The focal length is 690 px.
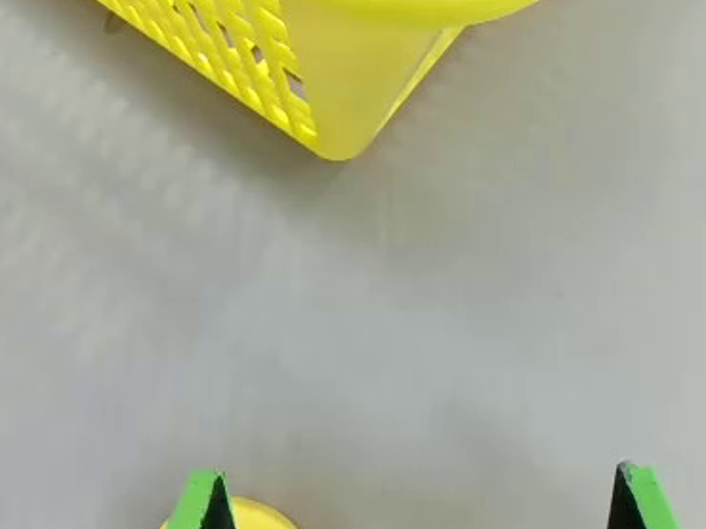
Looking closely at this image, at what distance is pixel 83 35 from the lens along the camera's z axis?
27.4cm

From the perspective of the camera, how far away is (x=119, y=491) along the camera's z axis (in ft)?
0.784

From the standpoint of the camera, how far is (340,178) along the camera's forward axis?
0.266m

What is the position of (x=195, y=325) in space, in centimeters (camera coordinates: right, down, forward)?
(-5.9, 2.3, 25.3)

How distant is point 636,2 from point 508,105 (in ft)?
0.296

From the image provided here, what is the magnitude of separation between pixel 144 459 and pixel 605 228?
20.1 cm

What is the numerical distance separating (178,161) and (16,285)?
0.081 metres

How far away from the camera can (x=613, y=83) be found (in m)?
0.281

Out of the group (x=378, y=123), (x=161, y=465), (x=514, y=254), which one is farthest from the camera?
(x=514, y=254)

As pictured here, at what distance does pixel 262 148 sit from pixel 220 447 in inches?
4.52

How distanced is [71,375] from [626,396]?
0.215 m

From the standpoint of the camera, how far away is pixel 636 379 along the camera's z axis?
25.6cm

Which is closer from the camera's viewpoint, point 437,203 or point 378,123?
point 378,123

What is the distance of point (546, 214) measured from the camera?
0.267m

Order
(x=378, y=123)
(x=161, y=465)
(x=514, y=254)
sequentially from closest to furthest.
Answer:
(x=378, y=123), (x=161, y=465), (x=514, y=254)

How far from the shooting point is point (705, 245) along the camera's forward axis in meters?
0.269

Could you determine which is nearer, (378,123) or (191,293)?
(378,123)

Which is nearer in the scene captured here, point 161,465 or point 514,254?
point 161,465

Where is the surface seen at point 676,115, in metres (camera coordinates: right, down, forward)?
(0.143, -0.067, 0.280)

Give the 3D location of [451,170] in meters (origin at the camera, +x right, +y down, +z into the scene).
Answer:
(0.038, -0.037, 0.269)

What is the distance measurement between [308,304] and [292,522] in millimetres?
80

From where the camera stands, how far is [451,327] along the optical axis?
25.7 cm

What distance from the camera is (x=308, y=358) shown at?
252 mm
